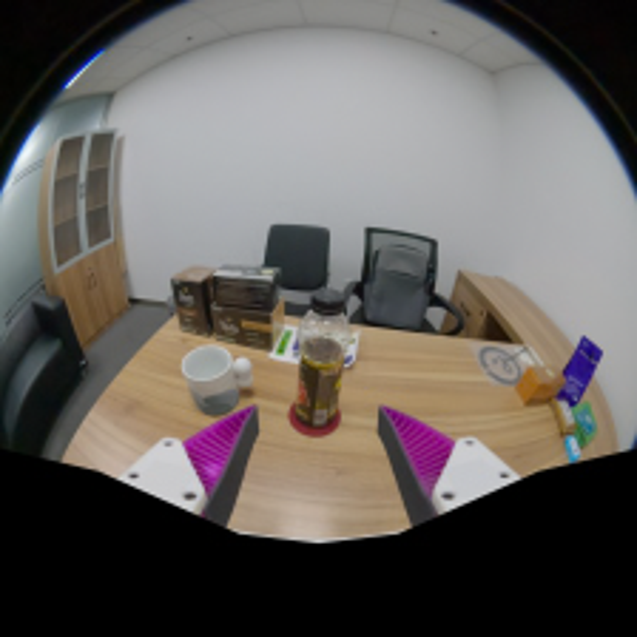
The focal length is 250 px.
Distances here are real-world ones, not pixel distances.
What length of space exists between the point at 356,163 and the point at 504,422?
62.80 inches

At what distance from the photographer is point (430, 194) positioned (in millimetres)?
1416

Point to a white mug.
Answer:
[211,373]

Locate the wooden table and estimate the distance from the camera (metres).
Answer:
(314, 484), 0.298 metres

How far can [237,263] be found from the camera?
180.7 centimetres

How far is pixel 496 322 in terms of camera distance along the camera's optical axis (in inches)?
38.49

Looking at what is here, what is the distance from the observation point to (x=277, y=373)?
0.496 meters

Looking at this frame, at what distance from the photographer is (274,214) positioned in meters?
1.607

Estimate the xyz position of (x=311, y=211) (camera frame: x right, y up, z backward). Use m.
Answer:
(-0.059, 0.713, -1.580)

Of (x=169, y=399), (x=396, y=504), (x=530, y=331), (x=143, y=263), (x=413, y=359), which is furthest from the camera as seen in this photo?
(x=143, y=263)

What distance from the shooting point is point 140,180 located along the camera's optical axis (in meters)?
1.478

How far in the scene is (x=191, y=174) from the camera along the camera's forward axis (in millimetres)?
1475

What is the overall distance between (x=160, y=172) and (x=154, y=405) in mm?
2009

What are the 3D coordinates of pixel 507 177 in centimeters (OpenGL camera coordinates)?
(141.3, 105.0, -120.3)

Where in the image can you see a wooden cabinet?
(86, 243)

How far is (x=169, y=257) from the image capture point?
182.6 centimetres

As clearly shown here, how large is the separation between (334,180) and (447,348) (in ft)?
4.331

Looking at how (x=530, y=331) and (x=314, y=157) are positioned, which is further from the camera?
(x=314, y=157)

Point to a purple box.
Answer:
(581,371)

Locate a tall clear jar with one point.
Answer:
[325,368]

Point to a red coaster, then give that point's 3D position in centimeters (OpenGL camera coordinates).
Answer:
(317, 430), at (-0.5, -18.9, -38.3)

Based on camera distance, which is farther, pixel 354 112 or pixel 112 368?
pixel 112 368

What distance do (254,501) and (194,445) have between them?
0.260m
